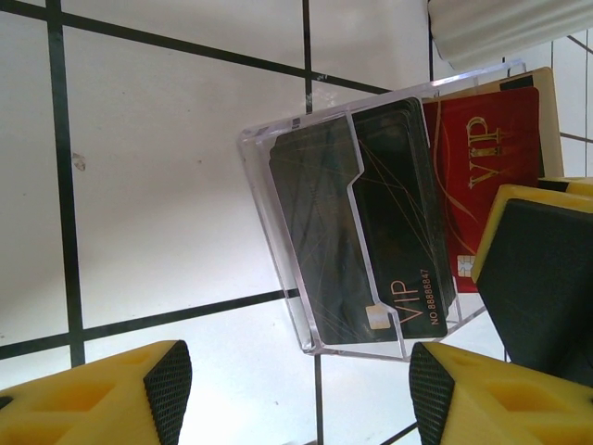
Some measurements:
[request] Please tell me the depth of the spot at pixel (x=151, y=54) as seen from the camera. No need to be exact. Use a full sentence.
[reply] The spot at pixel (x=151, y=54) sits 13 centimeters from the camera.
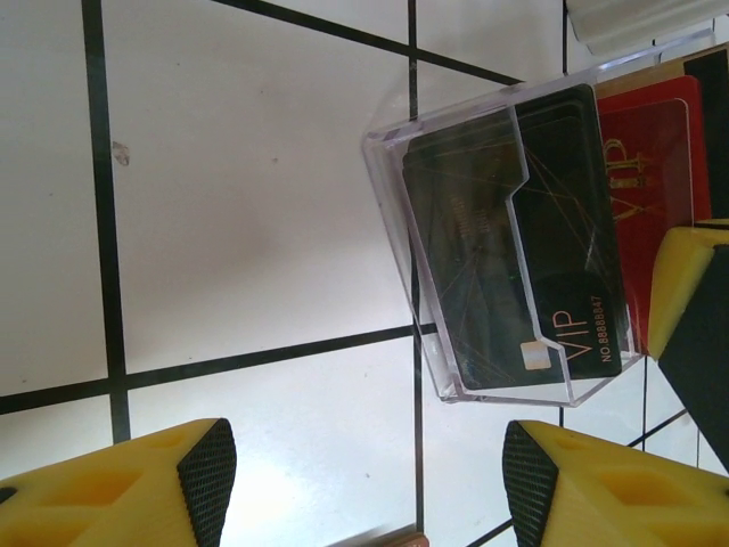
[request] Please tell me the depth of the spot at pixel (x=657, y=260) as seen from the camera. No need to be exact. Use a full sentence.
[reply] The spot at pixel (x=657, y=260) sits 13 centimeters from the camera.
